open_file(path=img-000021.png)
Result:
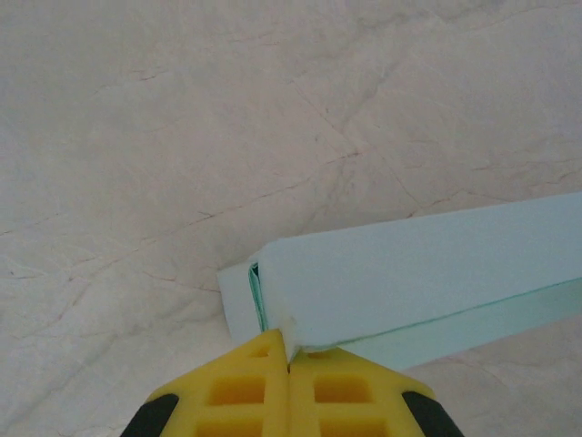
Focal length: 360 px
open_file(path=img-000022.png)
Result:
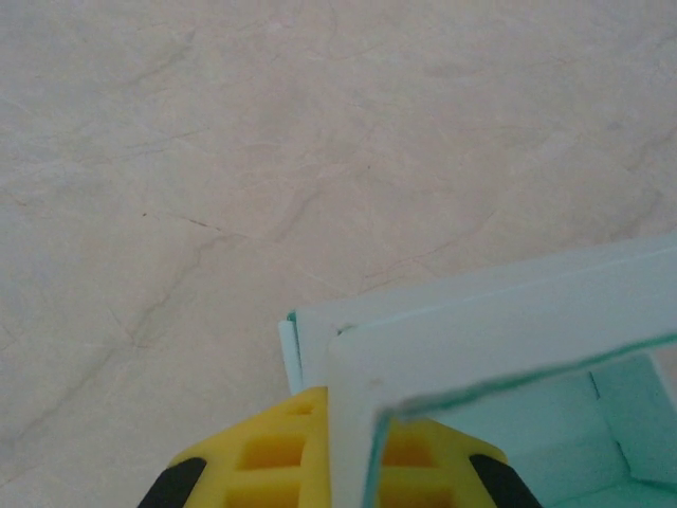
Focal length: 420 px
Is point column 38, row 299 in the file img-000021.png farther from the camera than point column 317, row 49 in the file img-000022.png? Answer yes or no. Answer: no
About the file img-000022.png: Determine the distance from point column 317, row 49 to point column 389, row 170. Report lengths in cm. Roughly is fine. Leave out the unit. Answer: 10
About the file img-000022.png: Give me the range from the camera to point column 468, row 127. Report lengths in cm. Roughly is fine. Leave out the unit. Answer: 27
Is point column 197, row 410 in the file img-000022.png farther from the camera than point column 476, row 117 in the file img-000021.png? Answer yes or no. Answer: no
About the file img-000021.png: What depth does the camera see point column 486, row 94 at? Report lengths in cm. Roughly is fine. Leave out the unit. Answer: 25
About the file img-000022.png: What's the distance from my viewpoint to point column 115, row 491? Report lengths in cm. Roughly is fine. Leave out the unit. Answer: 17
